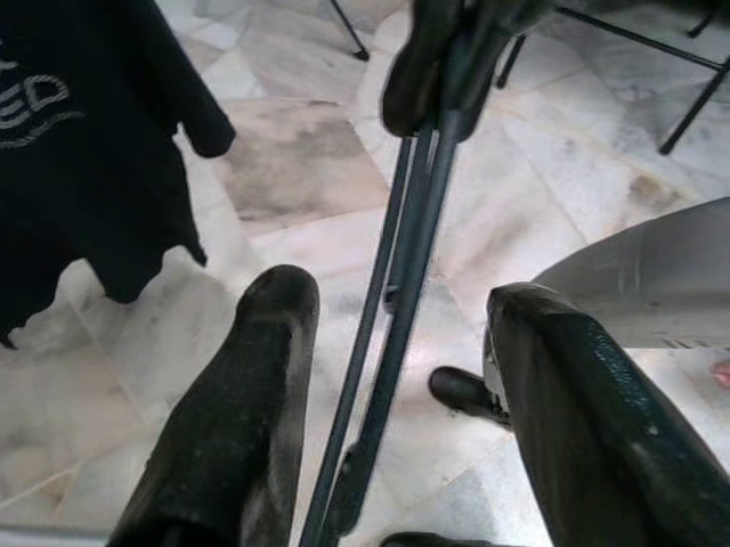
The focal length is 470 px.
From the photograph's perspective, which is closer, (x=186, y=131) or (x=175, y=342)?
(x=186, y=131)

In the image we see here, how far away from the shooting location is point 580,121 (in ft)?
3.525

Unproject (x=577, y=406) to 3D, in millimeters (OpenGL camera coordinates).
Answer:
(28, -18, -63)

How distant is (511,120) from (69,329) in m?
1.011

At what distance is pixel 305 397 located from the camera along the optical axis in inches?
3.21

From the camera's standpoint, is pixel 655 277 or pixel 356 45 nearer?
pixel 655 277

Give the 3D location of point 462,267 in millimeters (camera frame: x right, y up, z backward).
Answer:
(184, 11, -908)

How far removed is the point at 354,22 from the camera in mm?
1149

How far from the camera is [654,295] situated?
303 millimetres

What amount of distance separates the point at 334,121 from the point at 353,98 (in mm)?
78

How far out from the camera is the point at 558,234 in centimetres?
95.3

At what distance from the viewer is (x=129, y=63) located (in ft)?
1.317

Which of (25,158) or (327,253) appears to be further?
(327,253)

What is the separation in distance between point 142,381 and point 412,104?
815 mm

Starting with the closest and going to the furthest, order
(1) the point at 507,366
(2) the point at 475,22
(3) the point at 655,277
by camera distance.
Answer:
1. (1) the point at 507,366
2. (2) the point at 475,22
3. (3) the point at 655,277

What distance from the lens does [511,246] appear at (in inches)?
36.72

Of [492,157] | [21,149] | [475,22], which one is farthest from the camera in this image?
[492,157]

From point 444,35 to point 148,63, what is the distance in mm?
365

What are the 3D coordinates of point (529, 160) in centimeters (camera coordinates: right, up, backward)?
(35.6, 25.0, -102.1)

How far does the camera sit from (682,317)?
0.291m

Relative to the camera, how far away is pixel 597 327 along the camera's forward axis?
0.072m

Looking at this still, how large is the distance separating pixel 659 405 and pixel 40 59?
0.475 meters
